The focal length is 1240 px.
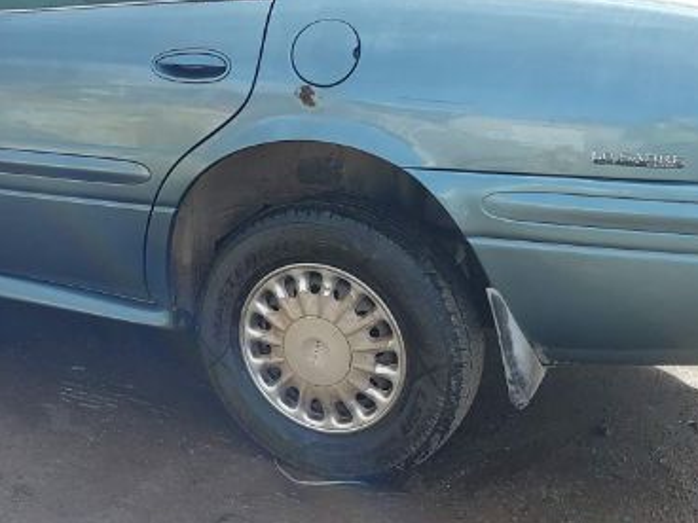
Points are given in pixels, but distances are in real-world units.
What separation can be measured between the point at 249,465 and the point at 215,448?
0.14 metres

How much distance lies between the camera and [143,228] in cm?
332

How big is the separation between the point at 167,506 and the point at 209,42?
1193mm

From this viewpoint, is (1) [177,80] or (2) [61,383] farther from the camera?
(2) [61,383]

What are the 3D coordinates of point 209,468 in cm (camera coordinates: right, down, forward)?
(-38, 56, 337)

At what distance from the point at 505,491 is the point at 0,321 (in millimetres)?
1899

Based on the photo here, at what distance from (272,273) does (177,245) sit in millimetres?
283

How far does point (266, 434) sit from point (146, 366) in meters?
0.76

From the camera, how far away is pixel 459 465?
11.2ft

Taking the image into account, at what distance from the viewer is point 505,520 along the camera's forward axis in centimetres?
318

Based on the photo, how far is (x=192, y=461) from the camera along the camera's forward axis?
11.2ft

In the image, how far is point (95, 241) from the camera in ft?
11.2

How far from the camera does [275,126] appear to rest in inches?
121

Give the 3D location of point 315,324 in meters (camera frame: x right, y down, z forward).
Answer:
(-0.09, 0.16, 3.24)

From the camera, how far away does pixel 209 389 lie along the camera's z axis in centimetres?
384

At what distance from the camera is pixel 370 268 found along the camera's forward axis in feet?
10.2

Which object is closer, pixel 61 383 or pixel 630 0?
pixel 630 0

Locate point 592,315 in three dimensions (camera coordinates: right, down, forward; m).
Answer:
(0.55, 0.12, 2.97)

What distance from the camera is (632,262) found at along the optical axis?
2861mm

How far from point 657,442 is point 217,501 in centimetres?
125

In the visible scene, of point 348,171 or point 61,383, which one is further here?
point 61,383
